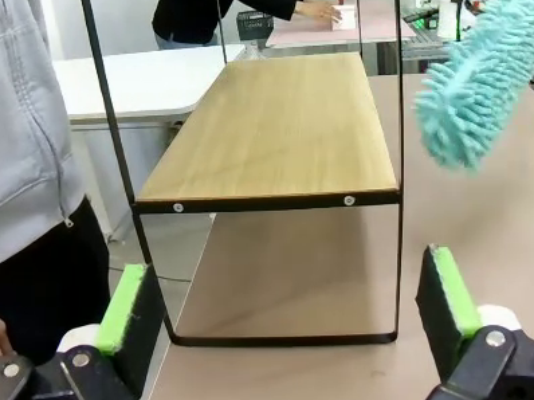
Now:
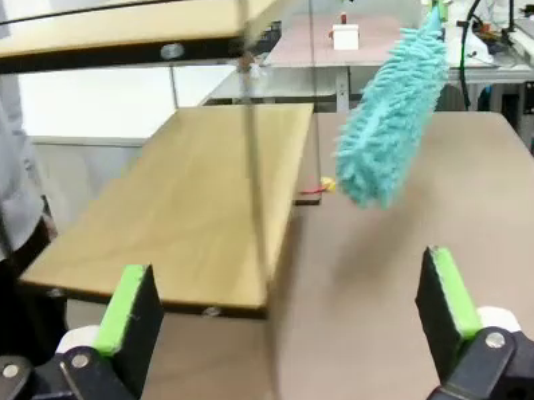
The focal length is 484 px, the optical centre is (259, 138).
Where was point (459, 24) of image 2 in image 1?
[454, 0]
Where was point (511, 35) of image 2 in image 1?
hidden
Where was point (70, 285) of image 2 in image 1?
[192, 197]
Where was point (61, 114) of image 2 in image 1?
[75, 99]
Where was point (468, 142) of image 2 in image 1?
hidden
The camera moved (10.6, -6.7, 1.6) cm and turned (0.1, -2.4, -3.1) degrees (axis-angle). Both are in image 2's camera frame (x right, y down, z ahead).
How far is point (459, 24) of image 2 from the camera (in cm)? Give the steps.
Same point in image 1: (454, 0)
Lens distortion: too large to triangulate
Depth by eye ≈ 178.5 cm
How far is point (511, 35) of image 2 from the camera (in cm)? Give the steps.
Same point in image 1: hidden, so can't triangulate
Depth by eye ≈ 202.0 cm
